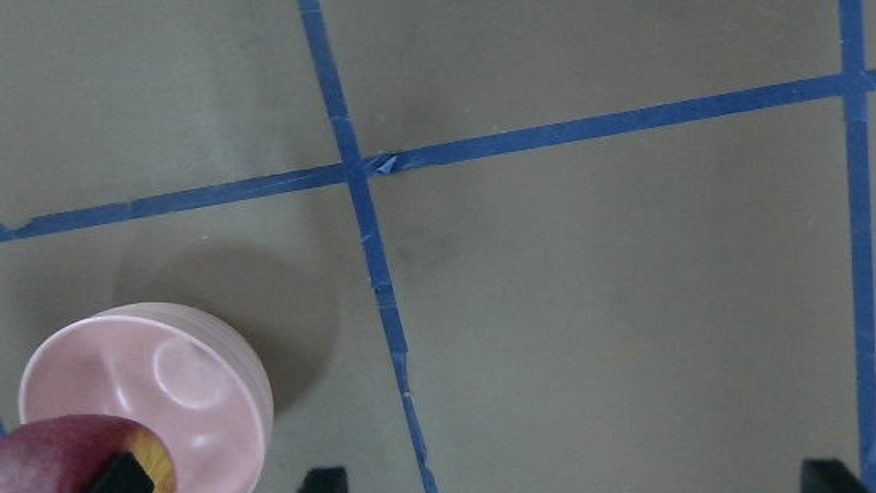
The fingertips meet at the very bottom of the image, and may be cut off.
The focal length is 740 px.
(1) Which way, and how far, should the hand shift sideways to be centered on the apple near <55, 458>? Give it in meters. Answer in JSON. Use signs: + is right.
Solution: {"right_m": -0.196}
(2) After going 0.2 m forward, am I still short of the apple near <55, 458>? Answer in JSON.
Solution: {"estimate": false}
